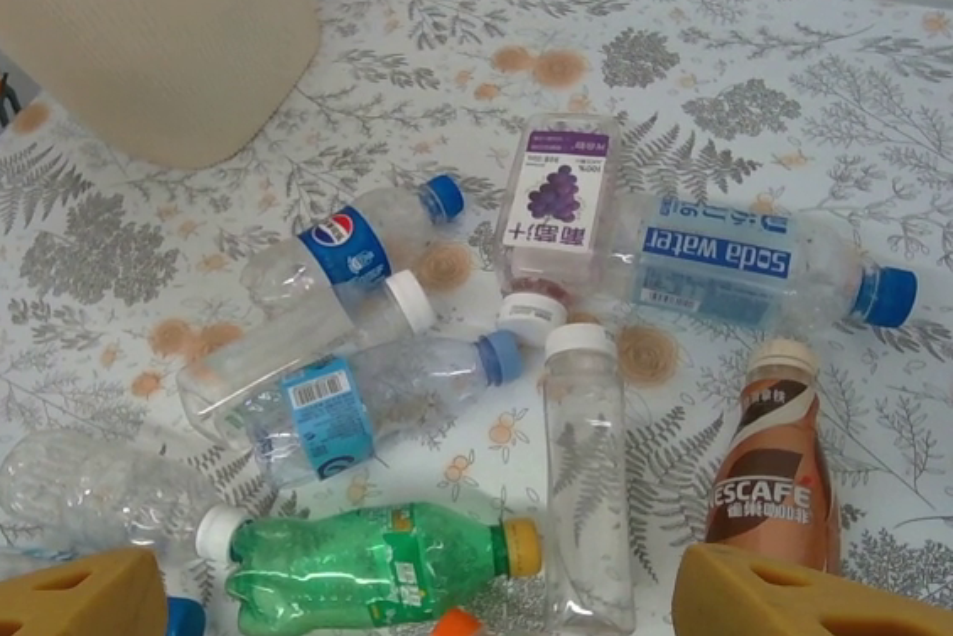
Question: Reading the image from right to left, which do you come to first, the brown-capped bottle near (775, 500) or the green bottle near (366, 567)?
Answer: The brown-capped bottle.

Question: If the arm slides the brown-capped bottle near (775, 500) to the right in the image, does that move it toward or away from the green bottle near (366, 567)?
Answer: Away from.

